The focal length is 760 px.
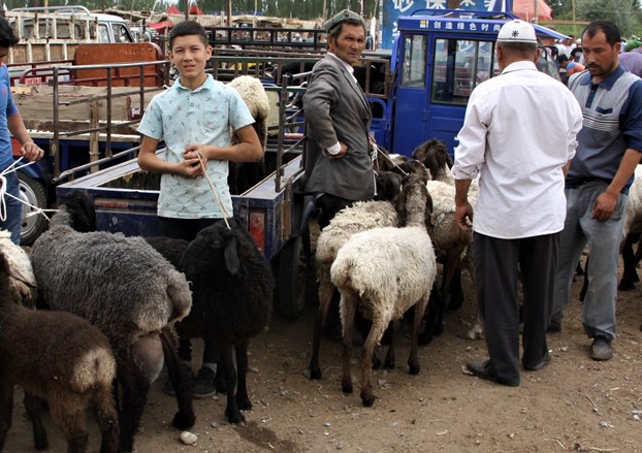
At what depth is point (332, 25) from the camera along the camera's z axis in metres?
5.47

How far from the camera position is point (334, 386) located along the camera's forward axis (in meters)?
5.09

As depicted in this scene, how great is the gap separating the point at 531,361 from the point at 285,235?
1.91 meters

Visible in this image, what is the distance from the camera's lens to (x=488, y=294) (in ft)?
16.4

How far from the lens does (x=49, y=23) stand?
1801cm

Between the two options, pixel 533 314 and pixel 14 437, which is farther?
pixel 533 314

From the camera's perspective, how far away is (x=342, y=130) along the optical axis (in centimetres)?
539

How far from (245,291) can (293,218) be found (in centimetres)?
183

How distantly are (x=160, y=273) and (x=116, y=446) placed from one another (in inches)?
35.1

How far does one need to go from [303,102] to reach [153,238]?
1546 millimetres

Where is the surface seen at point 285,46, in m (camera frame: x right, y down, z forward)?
(-0.51, -2.58, 10.89)

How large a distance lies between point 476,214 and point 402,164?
173 centimetres

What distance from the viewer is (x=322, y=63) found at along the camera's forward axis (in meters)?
5.39

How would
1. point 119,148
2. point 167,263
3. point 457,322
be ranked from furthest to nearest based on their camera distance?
1. point 119,148
2. point 457,322
3. point 167,263

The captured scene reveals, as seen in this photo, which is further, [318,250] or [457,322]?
[457,322]

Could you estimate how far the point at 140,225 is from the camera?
5.10 metres

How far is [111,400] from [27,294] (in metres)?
1.03

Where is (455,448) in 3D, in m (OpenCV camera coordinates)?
(0.74, 1.23, 4.31)

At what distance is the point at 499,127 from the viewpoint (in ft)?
15.6

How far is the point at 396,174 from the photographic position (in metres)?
5.95

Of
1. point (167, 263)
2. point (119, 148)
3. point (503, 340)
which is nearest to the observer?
point (167, 263)

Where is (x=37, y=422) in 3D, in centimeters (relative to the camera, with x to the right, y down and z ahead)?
(-152, 105, 402)

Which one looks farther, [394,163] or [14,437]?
[394,163]
